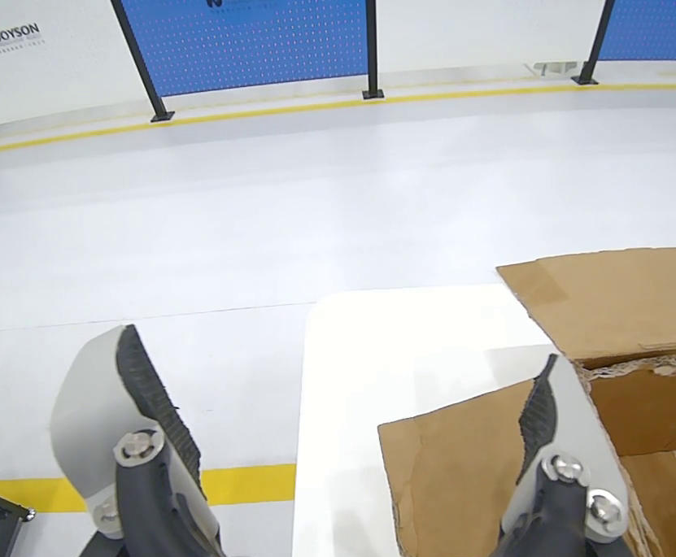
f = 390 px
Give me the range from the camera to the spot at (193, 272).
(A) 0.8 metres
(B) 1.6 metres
(B)
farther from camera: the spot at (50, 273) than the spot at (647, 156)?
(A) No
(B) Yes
(A)
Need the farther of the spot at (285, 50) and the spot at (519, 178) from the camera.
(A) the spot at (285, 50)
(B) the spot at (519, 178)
(A)
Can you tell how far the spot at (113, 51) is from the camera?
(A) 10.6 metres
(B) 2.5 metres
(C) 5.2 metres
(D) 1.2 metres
(B)
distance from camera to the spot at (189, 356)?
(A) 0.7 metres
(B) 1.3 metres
(B)
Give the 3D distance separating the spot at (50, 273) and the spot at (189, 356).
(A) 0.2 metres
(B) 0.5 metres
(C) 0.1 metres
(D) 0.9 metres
(D)
